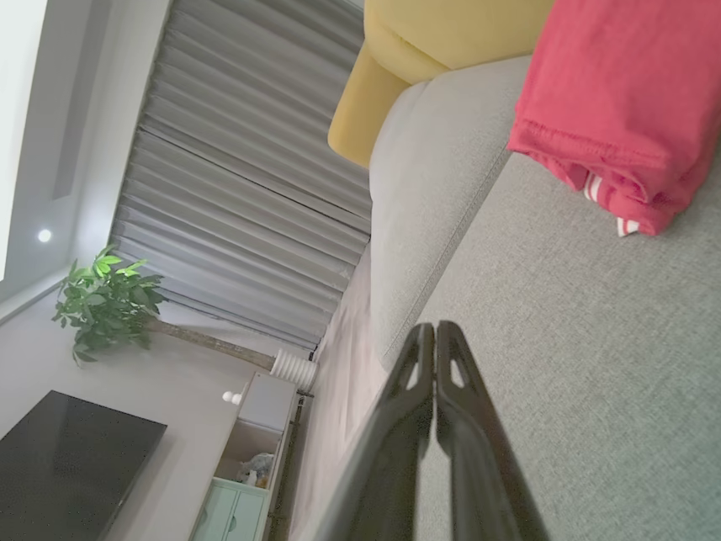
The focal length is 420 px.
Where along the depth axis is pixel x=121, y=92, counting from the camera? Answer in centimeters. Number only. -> 352.6
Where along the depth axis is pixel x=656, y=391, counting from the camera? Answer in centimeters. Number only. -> 13.3
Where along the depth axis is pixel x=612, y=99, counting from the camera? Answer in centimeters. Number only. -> 16.1
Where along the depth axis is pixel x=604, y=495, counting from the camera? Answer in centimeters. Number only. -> 13.6
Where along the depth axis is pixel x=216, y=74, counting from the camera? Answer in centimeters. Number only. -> 348.7
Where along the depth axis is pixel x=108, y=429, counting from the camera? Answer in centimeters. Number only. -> 267.5
